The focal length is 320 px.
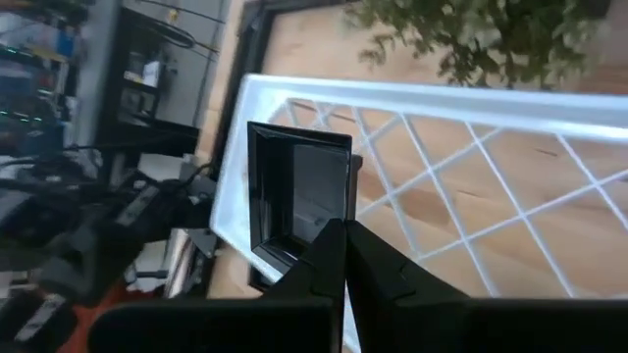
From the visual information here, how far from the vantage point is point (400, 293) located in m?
0.059

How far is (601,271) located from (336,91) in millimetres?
221

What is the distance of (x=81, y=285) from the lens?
30.2cm

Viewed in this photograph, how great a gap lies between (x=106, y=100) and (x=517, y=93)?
0.994 metres

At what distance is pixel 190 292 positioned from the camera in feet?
1.894

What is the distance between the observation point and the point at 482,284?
27.3cm

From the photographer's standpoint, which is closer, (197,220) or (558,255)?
(558,255)

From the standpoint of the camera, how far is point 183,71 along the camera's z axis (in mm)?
2600

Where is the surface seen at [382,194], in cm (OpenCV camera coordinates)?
(7.7, 1.8, 36.1)

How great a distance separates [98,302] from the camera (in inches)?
12.26

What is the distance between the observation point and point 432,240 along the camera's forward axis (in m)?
0.311

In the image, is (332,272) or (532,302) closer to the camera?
(532,302)

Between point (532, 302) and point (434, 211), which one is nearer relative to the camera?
point (532, 302)

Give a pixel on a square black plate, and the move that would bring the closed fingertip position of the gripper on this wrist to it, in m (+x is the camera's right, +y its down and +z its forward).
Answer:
(299,191), offset (-0.016, -0.013, 0.019)

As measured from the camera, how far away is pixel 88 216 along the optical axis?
1.059 ft

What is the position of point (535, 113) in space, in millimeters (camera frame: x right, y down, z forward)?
(98, -29, 139)

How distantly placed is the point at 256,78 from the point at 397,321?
0.246 meters

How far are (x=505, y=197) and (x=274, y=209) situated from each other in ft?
0.738
